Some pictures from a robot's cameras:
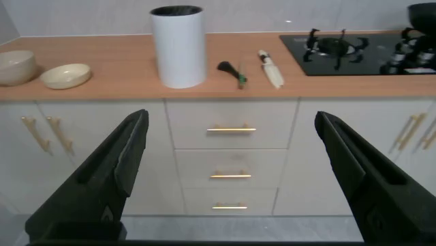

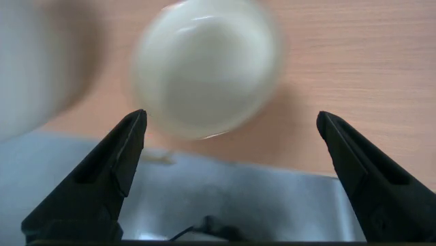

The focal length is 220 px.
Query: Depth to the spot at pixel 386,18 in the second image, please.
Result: 21.6 centimeters
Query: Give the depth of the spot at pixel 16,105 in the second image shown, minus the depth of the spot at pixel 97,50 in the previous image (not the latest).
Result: -57.3 centimeters
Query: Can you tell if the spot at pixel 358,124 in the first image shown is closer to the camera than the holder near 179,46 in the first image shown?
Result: no
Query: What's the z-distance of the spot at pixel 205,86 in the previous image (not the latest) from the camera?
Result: 61.1 centimeters
